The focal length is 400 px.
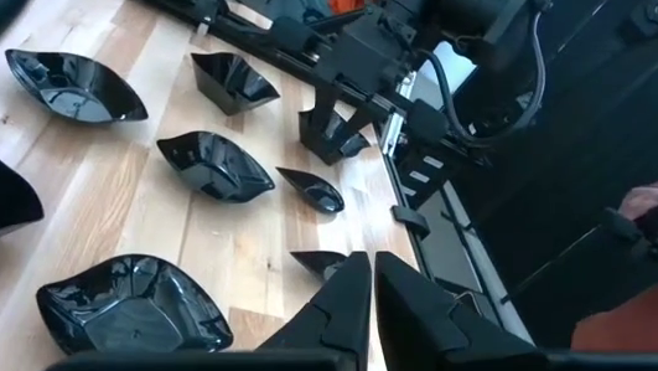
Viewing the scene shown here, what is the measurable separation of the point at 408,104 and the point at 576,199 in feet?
6.683

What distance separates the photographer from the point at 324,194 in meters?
0.455

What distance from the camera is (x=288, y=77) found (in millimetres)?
648

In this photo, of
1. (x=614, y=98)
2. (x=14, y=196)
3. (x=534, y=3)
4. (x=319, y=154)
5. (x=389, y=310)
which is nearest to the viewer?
(x=389, y=310)

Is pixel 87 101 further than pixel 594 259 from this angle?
No

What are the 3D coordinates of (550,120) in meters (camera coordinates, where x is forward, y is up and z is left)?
(2.268, 0.367, -1.266)

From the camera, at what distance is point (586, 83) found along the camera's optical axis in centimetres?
214.5

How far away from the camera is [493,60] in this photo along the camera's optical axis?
321 millimetres

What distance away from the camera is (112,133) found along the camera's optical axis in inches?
14.43

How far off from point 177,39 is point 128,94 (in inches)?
8.14

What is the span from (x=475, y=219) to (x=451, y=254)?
400mm

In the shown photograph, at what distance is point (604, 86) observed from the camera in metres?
2.052

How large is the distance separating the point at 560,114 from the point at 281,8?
1.660 metres

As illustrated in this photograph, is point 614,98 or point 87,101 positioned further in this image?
point 614,98

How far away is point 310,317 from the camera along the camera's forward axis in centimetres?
6.8

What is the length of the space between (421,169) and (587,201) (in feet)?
5.228

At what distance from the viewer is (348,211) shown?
0.485 m

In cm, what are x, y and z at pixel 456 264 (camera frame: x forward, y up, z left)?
(222.6, -44.7, -71.9)

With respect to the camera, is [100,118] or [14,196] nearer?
[14,196]

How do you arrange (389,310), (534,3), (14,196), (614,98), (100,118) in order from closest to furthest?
1. (389,310)
2. (14,196)
3. (534,3)
4. (100,118)
5. (614,98)

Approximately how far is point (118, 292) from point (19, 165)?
13.5 centimetres

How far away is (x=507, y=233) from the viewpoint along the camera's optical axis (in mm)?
2304

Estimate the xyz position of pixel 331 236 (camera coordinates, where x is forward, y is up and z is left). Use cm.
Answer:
(43.5, -5.5, -0.3)
